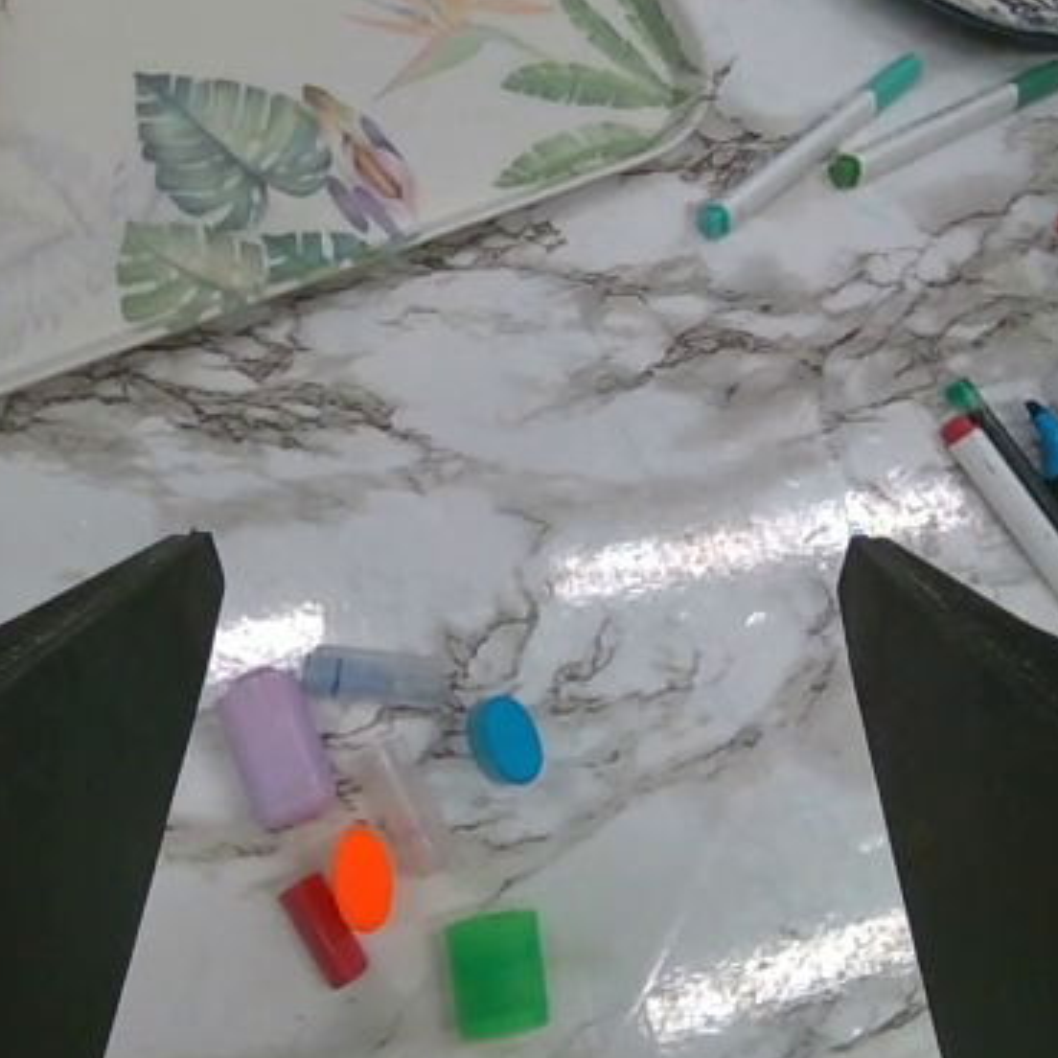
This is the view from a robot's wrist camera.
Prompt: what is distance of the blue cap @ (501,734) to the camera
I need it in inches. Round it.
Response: Approximately 12in.

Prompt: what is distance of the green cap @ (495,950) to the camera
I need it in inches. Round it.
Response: Approximately 12in.

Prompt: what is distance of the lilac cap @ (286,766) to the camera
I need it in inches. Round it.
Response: Approximately 12in.

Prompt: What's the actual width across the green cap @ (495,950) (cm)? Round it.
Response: 3cm wide.

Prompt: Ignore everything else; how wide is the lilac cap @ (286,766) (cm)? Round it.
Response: I'd estimate 2cm.

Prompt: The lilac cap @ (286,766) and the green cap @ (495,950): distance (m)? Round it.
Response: Roughly 0.08m in a straight line.

